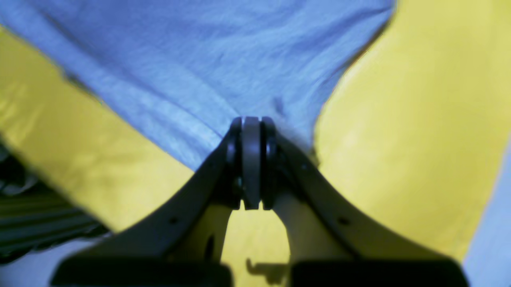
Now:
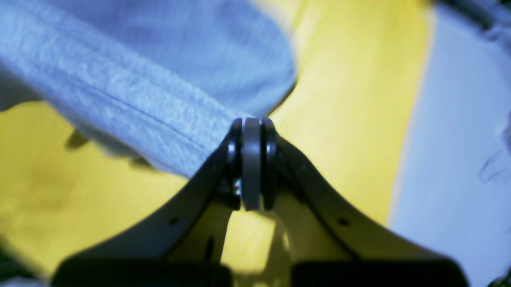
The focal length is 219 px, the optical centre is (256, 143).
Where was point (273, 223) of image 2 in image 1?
hidden
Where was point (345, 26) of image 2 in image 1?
out of view
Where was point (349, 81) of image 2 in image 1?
[455, 31]
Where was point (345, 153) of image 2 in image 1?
[438, 124]
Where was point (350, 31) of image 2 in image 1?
out of view
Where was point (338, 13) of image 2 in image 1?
out of view
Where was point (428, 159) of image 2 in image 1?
out of view
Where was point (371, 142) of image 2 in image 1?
[477, 111]
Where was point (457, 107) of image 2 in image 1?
out of view
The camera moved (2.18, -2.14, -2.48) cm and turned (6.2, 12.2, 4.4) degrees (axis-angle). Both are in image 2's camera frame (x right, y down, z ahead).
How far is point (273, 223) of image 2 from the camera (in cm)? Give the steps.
Same point in image 1: hidden, so can't triangulate
Depth by eye ~ 29.2 cm
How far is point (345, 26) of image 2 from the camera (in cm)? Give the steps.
Same point in image 1: out of view, so can't triangulate
Depth by eye ~ 36.5 cm
